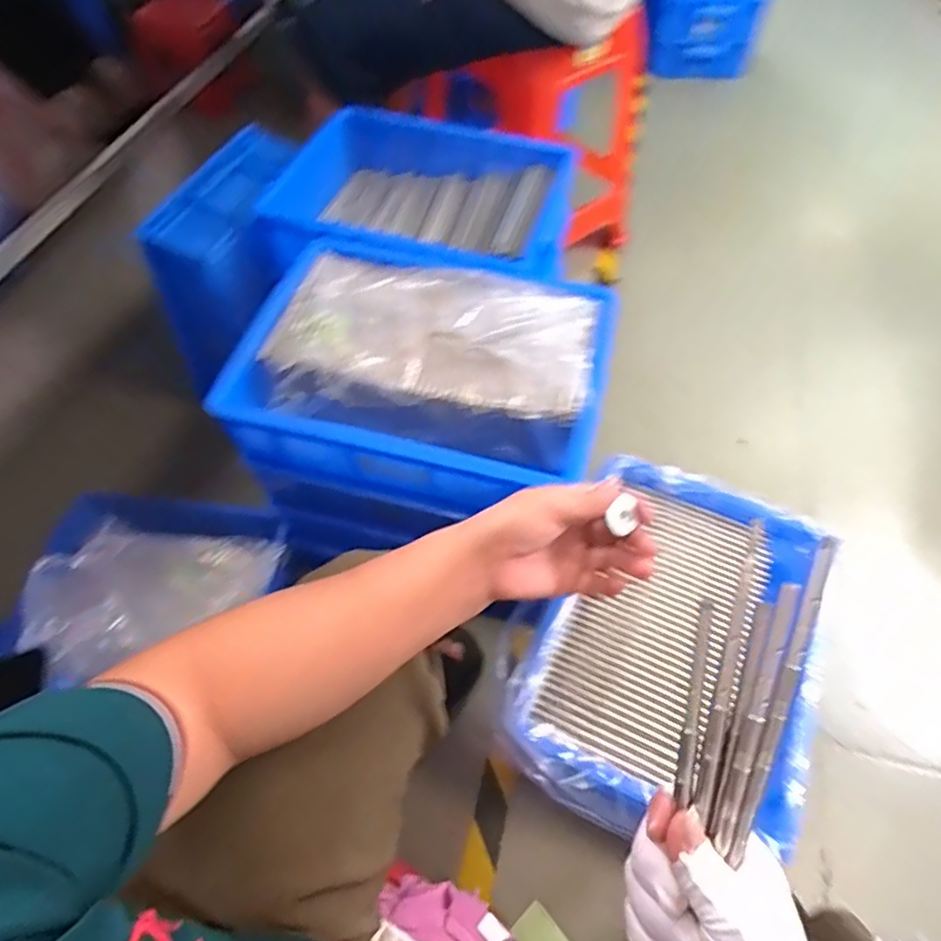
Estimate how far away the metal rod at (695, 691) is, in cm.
32.6
